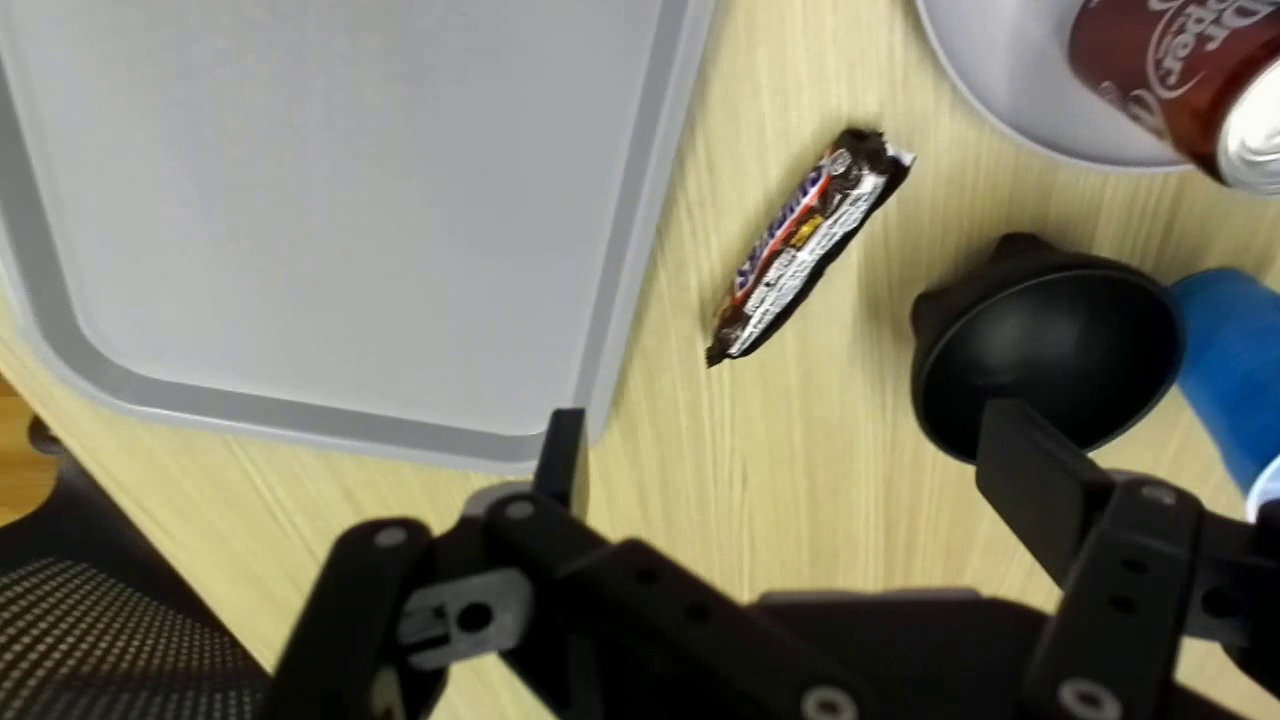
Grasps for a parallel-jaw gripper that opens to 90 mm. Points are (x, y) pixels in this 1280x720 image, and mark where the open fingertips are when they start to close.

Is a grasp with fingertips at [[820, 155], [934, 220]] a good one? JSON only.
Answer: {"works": false, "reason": "off_balance"}

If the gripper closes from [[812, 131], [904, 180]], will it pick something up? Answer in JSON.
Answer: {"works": false, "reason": "off_balance"}

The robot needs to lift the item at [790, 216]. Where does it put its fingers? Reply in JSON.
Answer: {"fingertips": [[735, 208], [853, 262]]}

